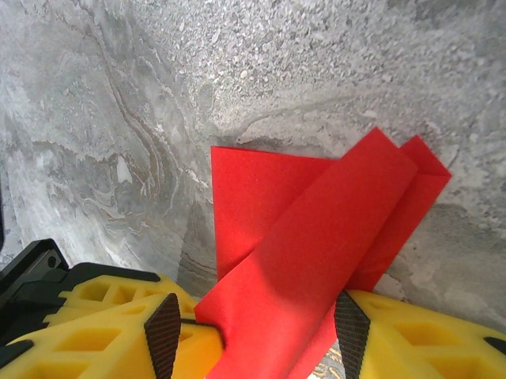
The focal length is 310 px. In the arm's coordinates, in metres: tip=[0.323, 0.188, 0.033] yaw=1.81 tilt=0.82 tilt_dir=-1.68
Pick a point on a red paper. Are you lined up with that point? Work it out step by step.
Red paper: pixel (269, 305)
Where the gripper would land, going straight down: (273, 297)
Offset right in the picture ≈ -0.002 m
Offset up in the picture ≈ -0.004 m
Picture right, in the arm's axes = (cos(yaw), sin(yaw)) = (cos(1.81), sin(1.81)) = (-0.237, 0.972)
Picture up, in the arm's axes = (-sin(yaw), cos(yaw)) = (-0.972, -0.237)
Move = offset right * picture right + offset up * picture up = -0.002 * (-0.237, 0.972) + (-0.004) * (-0.972, -0.237) = (0.004, -0.001) m
New position = tip + move = (0.323, 0.188) + (0.004, -0.001) = (0.327, 0.187) m
Distance to move = sqrt(0.004^2 + (-0.001)^2) = 0.004 m
Lined up (within 0.02 m)? 0.004 < 0.02, so yes
